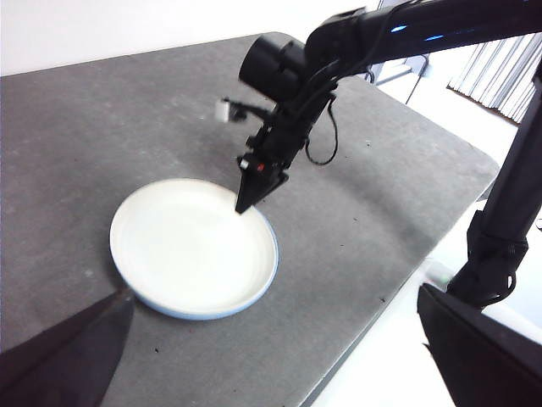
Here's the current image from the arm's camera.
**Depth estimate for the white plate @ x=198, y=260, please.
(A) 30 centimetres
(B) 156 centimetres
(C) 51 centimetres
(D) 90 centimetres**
(C)

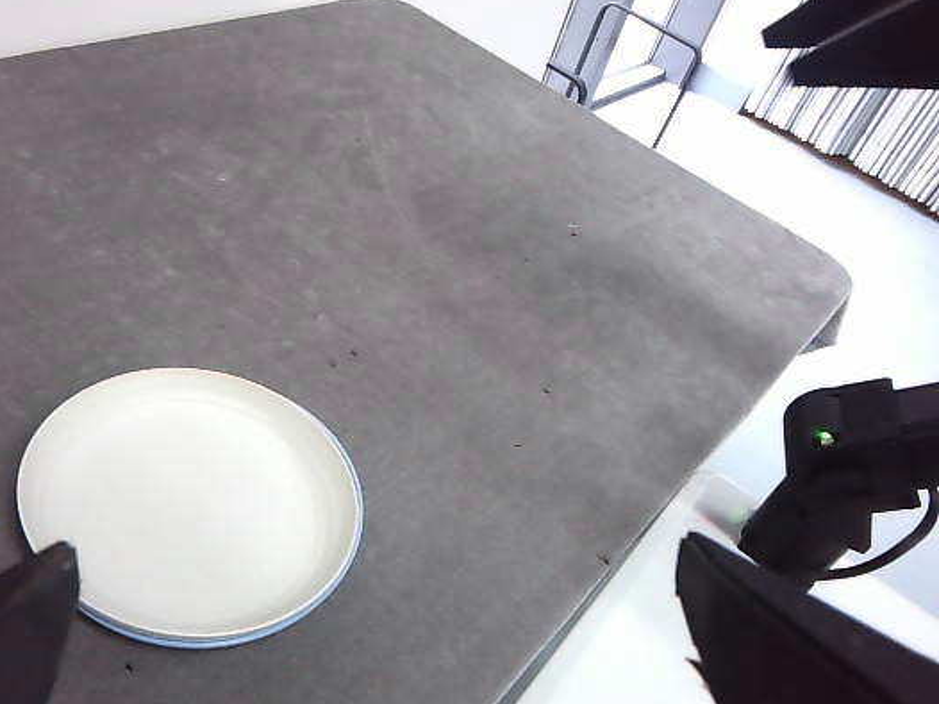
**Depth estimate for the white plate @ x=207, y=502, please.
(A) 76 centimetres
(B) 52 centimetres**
(B)

